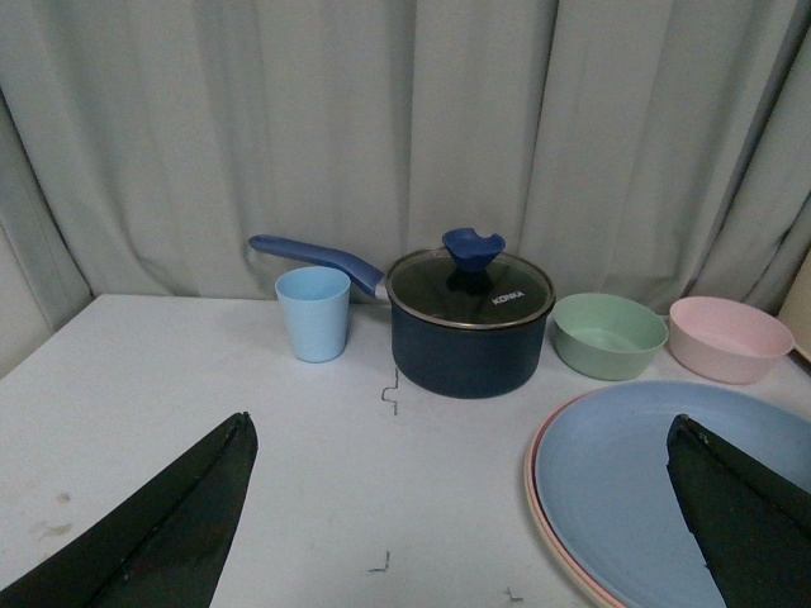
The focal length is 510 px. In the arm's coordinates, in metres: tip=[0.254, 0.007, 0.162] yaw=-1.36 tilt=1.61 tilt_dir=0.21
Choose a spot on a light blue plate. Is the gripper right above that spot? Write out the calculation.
Light blue plate: pixel (606, 497)
Going straight down, the gripper lands: below the picture
Error right in the picture ~ 0.155 m
Error up in the picture ~ 0.195 m
Picture right, in the arm's axes = (cos(yaw), sin(yaw)) = (cos(-1.36), sin(-1.36)) = (0.209, -0.978)
Picture up, in the arm's axes = (-sin(yaw), cos(yaw)) = (0.978, 0.209)
Move = error right * picture right + error up * picture up = 0.155 * (0.209, -0.978) + 0.195 * (0.978, 0.209) = (0.223, -0.111) m
Target = tip + move = (0.254, 0.007) + (0.223, -0.111) = (0.477, -0.104) m
Distance to move = sqrt(0.223**2 + (-0.111)**2) = 0.249 m
Lined up (within 0.02 m)? 0.249 >= 0.02, so no
